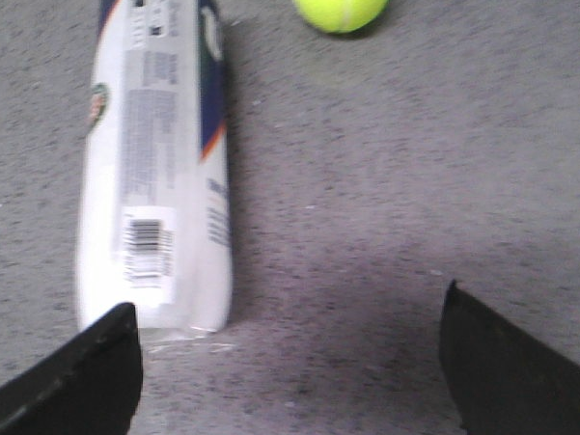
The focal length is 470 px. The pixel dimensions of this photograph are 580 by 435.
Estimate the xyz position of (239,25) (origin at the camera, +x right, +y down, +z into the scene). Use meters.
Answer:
(-0.037, -0.142, 0.349)

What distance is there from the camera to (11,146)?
1.038 feet

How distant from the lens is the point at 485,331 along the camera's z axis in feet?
0.306

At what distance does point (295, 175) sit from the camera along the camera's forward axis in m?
0.302

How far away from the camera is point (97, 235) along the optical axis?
218 mm

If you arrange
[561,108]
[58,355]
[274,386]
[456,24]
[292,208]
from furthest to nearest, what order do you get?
[456,24]
[561,108]
[292,208]
[274,386]
[58,355]

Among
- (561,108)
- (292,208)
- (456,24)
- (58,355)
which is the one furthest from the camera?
(456,24)

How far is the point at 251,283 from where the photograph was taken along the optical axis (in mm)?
278

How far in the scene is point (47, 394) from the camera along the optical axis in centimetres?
7.6

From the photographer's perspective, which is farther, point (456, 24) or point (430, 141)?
point (456, 24)

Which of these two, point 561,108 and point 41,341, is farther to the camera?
point 561,108

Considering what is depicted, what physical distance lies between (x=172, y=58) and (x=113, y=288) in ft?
0.412

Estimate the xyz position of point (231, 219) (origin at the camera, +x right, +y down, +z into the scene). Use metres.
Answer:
(-0.036, 0.001, 0.293)

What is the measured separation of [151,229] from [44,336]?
0.111m

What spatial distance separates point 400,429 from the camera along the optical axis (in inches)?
9.80

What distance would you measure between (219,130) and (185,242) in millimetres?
73

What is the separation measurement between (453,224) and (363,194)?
56 millimetres

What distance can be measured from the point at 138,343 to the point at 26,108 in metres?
0.282

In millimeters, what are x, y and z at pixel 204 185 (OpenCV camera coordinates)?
(-44, -16, 240)

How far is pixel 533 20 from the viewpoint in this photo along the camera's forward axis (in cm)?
34.3

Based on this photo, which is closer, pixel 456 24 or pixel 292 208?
pixel 292 208

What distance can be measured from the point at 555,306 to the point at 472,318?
0.671 feet

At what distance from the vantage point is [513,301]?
0.270 meters
